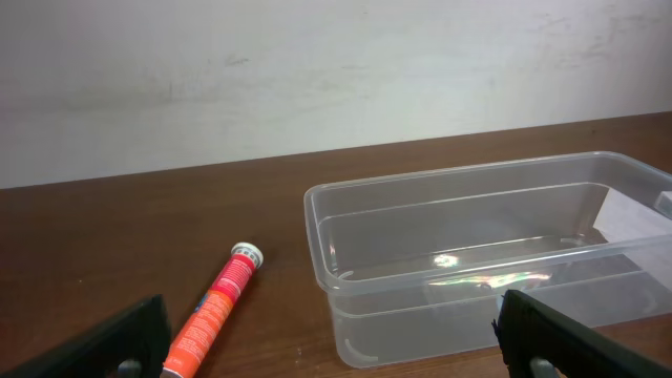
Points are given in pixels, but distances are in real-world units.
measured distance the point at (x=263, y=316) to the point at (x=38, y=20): 0.54 metres
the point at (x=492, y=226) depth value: 0.36 metres
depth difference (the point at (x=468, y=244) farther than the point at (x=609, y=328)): 0.09 metres
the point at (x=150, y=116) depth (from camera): 0.57 metres
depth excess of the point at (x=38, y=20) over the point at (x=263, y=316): 0.17 metres
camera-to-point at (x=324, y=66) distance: 0.57 metres
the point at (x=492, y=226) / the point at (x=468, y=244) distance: 0.03 metres
